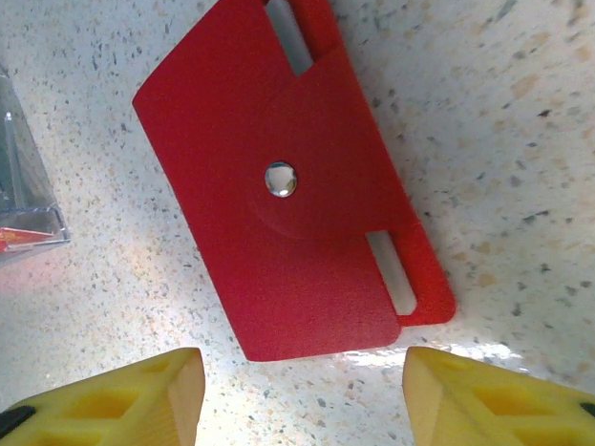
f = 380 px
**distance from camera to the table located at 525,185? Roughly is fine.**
9 centimeters

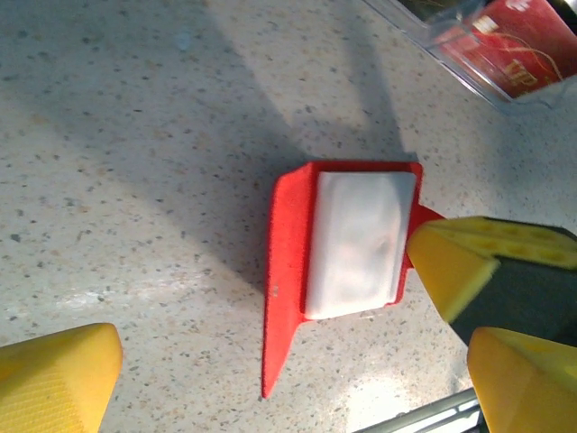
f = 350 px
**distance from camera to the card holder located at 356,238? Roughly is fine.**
23 centimeters

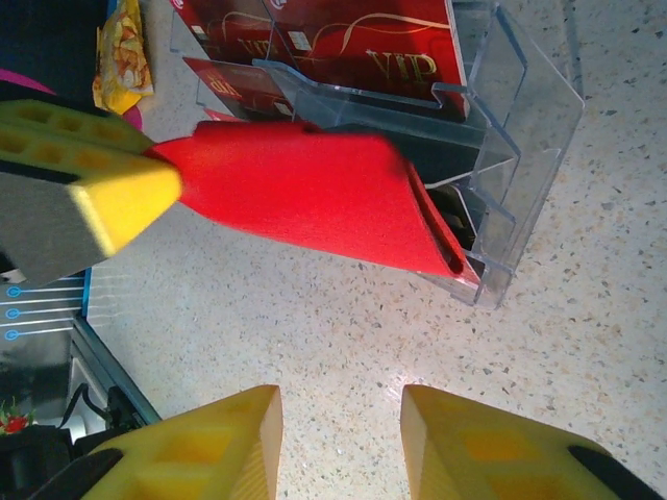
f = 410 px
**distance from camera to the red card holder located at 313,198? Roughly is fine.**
13 centimeters

